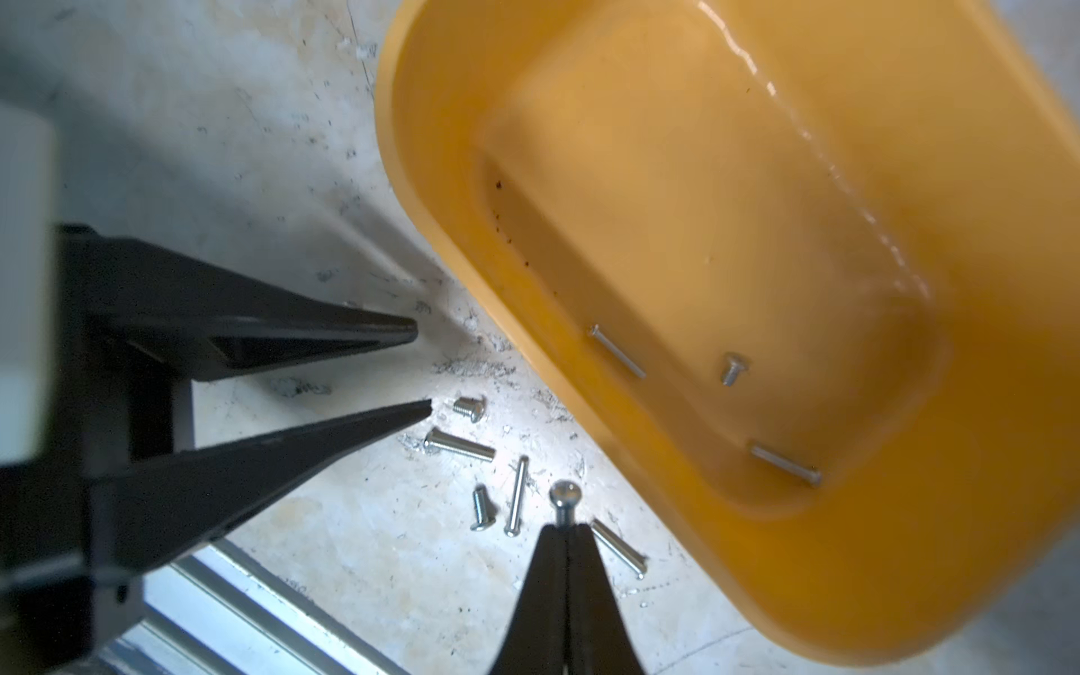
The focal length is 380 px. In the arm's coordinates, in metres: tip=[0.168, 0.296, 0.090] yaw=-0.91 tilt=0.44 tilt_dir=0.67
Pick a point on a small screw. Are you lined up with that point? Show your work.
Small screw: at (467, 406)
Where the gripper would land: (548, 442)
Gap right in the image ≈ -0.038 m
Gap up in the image ≈ 0.017 m
Image right, in the arm's axes = (cos(yaw), sin(yaw)) = (cos(-0.91), sin(-0.91)) = (0.614, -0.790)
Image up, in the arm's axes = (-sin(yaw), cos(yaw)) = (0.790, 0.614)
Move = gap right × image right + gap up × image up = -0.038 × (0.614, -0.790) + 0.017 × (0.790, 0.614) = (-0.010, 0.040) m
New position = tip + move = (0.168, 0.296) + (-0.010, 0.040) = (0.158, 0.336) m
Distance to move = √((-0.010)² + 0.040²) = 0.041 m
Lined up (within 0.02 m)? 0.041 ≥ 0.02, so no
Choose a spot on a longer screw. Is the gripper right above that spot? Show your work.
Longer screw: at (436, 439)
Where the gripper would land: (548, 442)
Gap right in the image ≈ -0.052 m
Gap up in the image ≈ 0.002 m
Image right, in the arm's axes = (cos(yaw), sin(yaw)) = (cos(-0.91), sin(-0.91)) = (0.614, -0.790)
Image up, in the arm's axes = (-sin(yaw), cos(yaw)) = (0.790, 0.614)
Move = gap right × image right + gap up × image up = -0.052 × (0.614, -0.790) + 0.002 × (0.790, 0.614) = (-0.030, 0.042) m
New position = tip + move = (0.168, 0.296) + (-0.030, 0.042) = (0.138, 0.338) m
Distance to move = √((-0.030)² + 0.042²) = 0.052 m
Lined up (within 0.02 m)? 0.052 ≥ 0.02, so no
